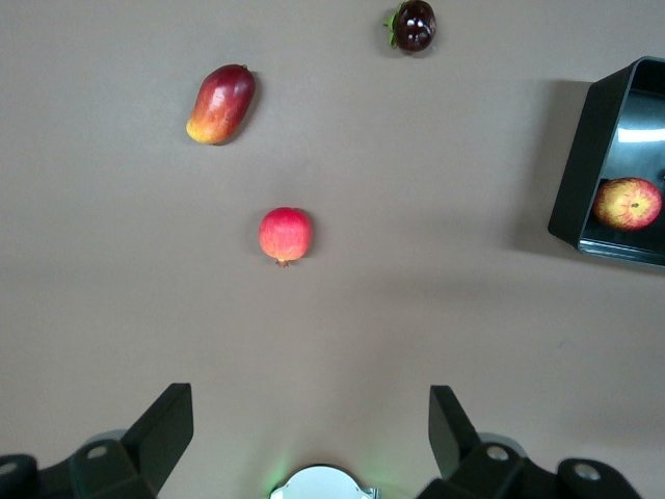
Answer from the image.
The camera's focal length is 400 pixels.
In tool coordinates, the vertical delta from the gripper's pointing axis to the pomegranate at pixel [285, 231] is 5.9 cm up.
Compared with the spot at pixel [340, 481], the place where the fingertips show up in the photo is higher.
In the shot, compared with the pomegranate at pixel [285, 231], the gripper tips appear lower.
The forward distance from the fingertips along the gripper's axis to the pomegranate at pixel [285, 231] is 40.3 cm.
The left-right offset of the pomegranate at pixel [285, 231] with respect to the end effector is 6.1 cm to the left.
